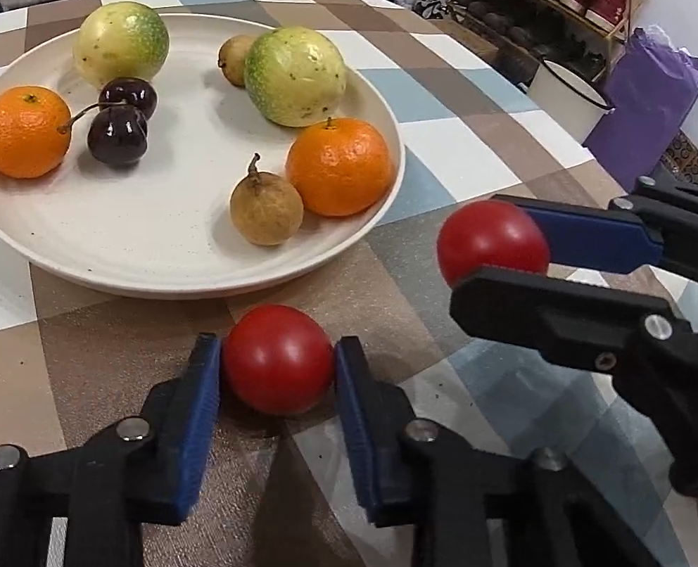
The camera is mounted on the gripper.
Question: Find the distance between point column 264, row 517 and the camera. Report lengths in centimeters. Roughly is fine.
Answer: ~11 centimeters

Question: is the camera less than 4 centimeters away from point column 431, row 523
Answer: no

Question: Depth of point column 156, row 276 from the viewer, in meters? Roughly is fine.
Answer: ~0.14 meters

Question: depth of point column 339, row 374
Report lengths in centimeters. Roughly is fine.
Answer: ~11 centimeters

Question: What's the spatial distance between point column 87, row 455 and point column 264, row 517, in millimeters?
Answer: ~61 millimeters

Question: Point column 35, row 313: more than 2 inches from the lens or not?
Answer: yes

